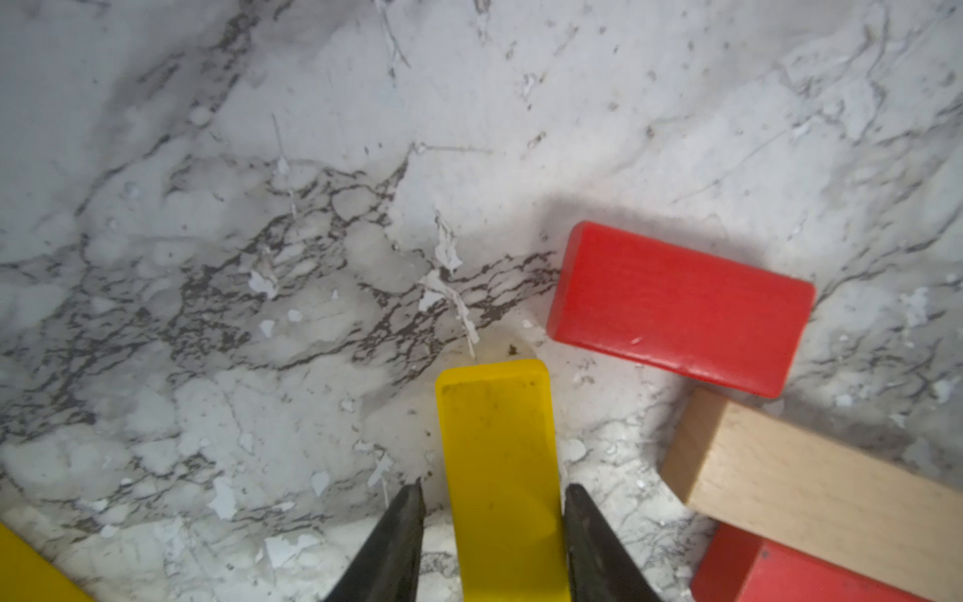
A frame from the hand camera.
the yellow bar at x=496, y=398 left-right offset (inches): 0.1 right
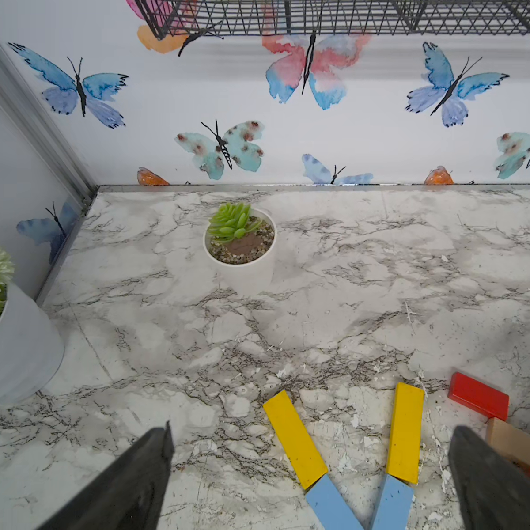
the light-blue block at x=398, y=494 left-right offset (inches): 3.7 right
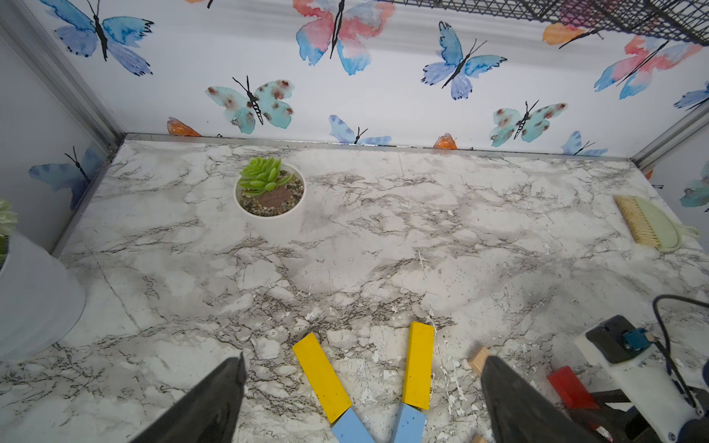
the succulent pot at x=279, y=228 left-right offset (inches): 4.2 left
